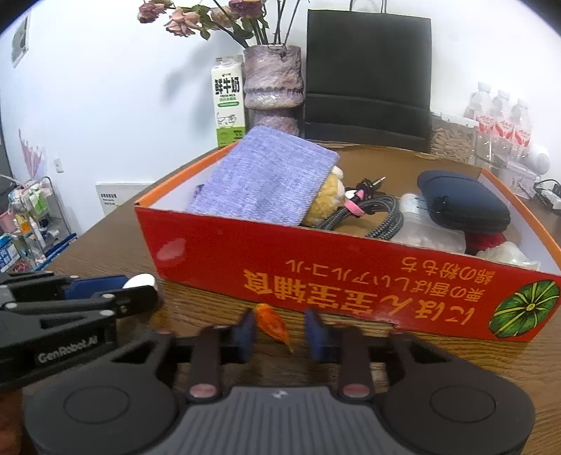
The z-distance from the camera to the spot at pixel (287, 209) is 21.6 centimetres.
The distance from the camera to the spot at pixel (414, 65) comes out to 35.1 centimetres.
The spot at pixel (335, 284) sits 14.8 centimetres from the camera.
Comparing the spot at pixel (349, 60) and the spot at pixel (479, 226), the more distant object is the spot at pixel (349, 60).
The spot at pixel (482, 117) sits 39.0 centimetres from the camera.
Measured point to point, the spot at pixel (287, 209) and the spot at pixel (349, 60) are 40.7 centimetres apart.
